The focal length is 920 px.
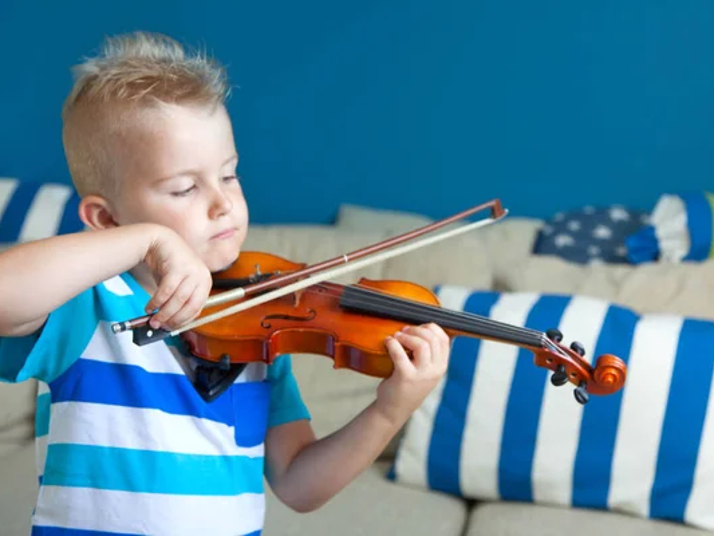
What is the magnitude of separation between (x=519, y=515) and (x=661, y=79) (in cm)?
114

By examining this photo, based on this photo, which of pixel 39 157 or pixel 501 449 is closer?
pixel 501 449

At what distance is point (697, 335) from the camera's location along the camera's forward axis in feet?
5.38

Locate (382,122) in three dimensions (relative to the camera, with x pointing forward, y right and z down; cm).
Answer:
(244, 7, -38)

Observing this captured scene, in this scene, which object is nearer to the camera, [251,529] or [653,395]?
[251,529]

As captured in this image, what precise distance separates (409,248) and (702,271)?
92cm

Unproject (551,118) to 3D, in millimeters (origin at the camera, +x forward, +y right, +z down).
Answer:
(2298, 485, -373)

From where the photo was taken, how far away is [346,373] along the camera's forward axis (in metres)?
1.92

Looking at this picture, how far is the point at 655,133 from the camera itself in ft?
7.33

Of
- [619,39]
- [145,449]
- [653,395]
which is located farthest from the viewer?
[619,39]

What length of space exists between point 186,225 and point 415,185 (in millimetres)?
1538

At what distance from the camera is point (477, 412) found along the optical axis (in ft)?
5.64

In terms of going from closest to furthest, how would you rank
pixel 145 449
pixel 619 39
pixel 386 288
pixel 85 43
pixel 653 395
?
1. pixel 145 449
2. pixel 386 288
3. pixel 653 395
4. pixel 619 39
5. pixel 85 43

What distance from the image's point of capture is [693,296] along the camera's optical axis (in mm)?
1781

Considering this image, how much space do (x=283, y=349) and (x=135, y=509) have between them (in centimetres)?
24

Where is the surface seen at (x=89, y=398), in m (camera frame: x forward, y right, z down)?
(0.94, -0.27, 0.13)

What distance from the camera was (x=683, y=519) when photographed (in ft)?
5.21

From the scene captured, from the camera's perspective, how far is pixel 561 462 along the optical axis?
165 cm

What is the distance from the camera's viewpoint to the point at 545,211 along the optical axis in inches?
92.7

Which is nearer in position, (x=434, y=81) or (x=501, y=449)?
(x=501, y=449)

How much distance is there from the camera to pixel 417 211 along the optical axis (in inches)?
97.2

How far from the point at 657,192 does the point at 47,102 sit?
176cm

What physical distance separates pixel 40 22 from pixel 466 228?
197 centimetres
